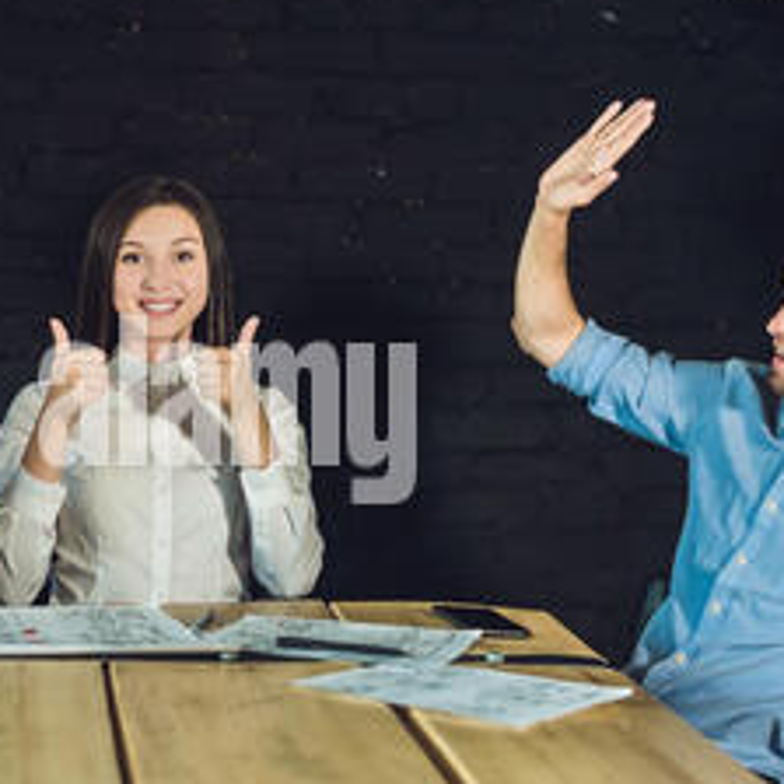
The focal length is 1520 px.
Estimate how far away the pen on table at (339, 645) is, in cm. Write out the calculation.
Endpoints: (274, 642), (404, 651)
Physical size: about 16.4 cm
Apparent size = sqrt((404 - 274)^2 + (651 - 642)^2) = 130 px
Distance from the camera = focal length * physical size / apparent size = 1520 * 16.4 / 130 = 191.8 cm
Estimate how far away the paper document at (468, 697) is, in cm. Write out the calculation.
Endpoints: (300, 682), (634, 692)
Physical size: about 37.0 cm
Apparent size = sqrt((634 - 300)^2 + (692 - 682)^2) = 334 px
Distance from the camera = focal length * physical size / apparent size = 1520 * 37.0 / 334 = 168.4 cm
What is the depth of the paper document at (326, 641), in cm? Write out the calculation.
Endpoints: (206, 633), (465, 653)
Physical size: about 33.4 cm
Apparent size = sqrt((465 - 206)^2 + (653 - 633)^2) = 260 px
Distance from the camera = focal length * physical size / apparent size = 1520 * 33.4 / 260 = 195.3 cm
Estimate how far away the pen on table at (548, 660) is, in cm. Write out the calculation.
Endpoints: (472, 656), (610, 663)
Physical size: about 17.2 cm
Apparent size = sqrt((610 - 472)^2 + (663 - 656)^2) = 138 px
Distance from the camera = focal length * physical size / apparent size = 1520 * 17.2 / 138 = 189.4 cm
